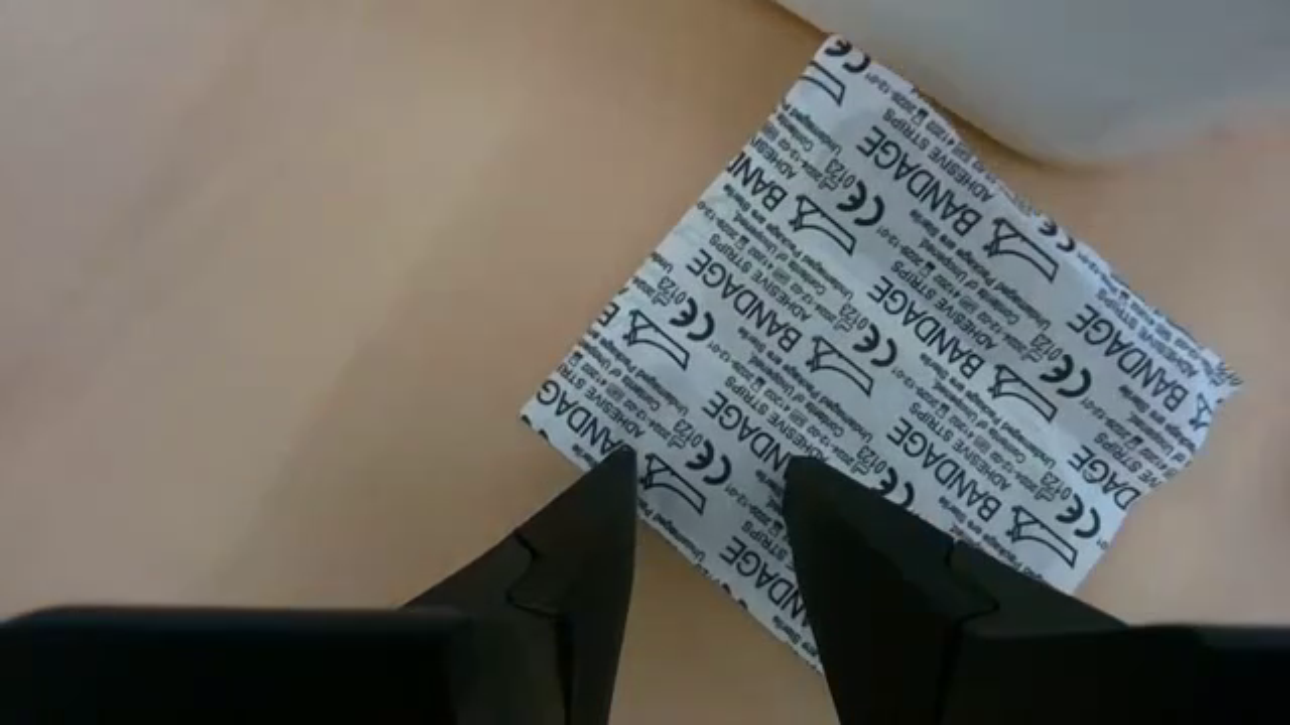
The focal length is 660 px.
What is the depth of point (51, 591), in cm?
10.3
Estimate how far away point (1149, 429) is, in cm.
10.1
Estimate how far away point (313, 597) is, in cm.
10.3
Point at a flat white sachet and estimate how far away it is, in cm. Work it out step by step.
Position in the image: (908, 343)
Endpoints: (680, 222), (1090, 571)
Size in the image = sqrt((1090 - 680)^2 + (571 - 222)^2) = 538 px
Real size ≈ 8.5 cm
Distance = focal length * real size / size in the image = 660 * 8.5 / 538 = 10.4 cm
